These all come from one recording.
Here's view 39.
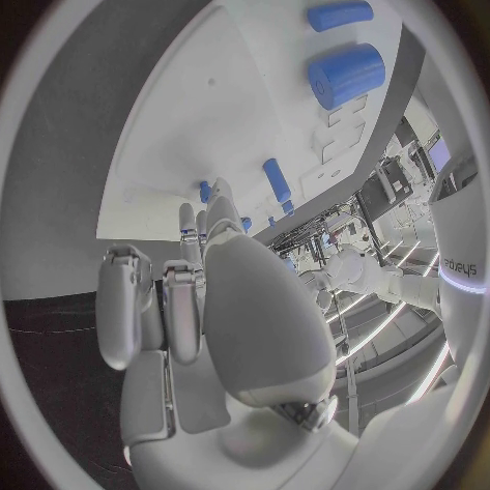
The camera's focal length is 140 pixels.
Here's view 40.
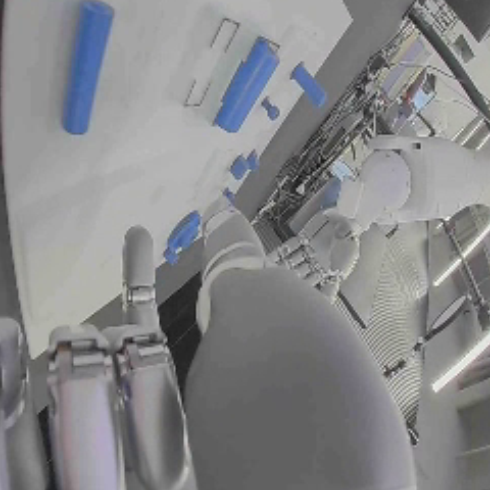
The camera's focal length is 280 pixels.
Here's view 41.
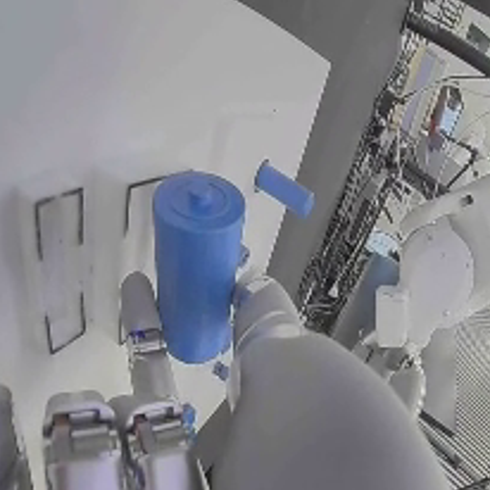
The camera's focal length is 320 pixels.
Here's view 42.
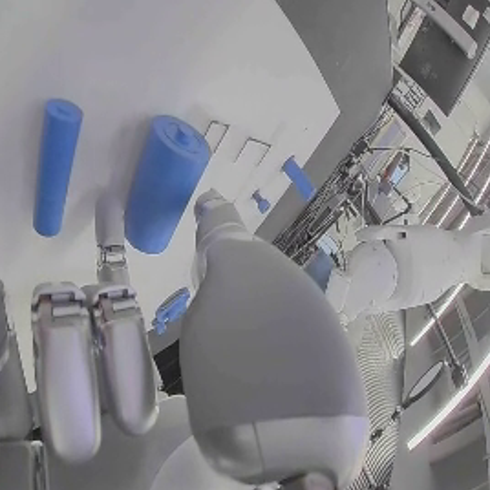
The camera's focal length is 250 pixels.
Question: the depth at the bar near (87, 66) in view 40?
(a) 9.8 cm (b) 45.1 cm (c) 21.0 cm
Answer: (a) 9.8 cm

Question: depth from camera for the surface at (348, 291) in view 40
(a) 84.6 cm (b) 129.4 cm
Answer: (a) 84.6 cm

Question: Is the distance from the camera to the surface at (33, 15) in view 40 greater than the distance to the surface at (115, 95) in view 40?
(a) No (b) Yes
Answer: (a) No

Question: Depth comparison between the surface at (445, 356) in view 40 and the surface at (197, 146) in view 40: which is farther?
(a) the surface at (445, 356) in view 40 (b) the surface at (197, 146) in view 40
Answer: (a) the surface at (445, 356) in view 40

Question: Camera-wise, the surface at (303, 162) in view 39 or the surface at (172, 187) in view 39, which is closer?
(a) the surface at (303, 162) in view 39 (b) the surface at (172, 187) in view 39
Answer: (b) the surface at (172, 187) in view 39

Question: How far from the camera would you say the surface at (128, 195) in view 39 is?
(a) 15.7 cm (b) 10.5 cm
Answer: (b) 10.5 cm

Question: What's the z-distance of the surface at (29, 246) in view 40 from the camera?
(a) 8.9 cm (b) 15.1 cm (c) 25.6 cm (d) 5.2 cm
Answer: (b) 15.1 cm

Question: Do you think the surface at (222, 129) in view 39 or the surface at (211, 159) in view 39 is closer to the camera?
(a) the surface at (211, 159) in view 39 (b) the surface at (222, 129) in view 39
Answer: (b) the surface at (222, 129) in view 39

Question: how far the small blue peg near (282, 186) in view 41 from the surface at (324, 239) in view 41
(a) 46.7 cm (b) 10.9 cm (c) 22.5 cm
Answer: (a) 46.7 cm

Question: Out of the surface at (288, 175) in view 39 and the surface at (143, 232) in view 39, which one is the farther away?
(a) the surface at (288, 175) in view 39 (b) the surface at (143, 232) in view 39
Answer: (a) the surface at (288, 175) in view 39

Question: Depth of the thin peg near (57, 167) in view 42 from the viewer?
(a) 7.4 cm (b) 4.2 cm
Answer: (a) 7.4 cm

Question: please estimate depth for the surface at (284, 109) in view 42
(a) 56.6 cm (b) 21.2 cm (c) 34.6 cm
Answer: (b) 21.2 cm

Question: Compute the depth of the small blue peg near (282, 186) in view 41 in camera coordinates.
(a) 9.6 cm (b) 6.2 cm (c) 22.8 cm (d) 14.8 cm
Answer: (c) 22.8 cm

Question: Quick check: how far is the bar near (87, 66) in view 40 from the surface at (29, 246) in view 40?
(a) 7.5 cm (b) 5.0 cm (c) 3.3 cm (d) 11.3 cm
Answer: (d) 11.3 cm

